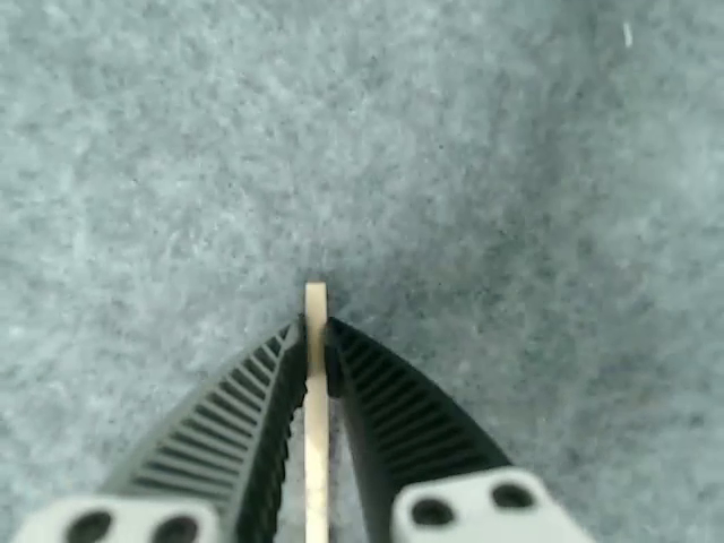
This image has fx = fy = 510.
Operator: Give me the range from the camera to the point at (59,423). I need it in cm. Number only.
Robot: 12.0
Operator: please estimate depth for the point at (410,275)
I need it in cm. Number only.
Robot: 12.2
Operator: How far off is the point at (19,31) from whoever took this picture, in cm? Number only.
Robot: 10.2
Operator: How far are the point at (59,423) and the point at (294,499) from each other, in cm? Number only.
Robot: 5.9
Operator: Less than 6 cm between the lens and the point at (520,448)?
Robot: no
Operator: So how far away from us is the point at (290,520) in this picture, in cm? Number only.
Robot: 13.3
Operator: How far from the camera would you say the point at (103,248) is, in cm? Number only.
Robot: 11.3
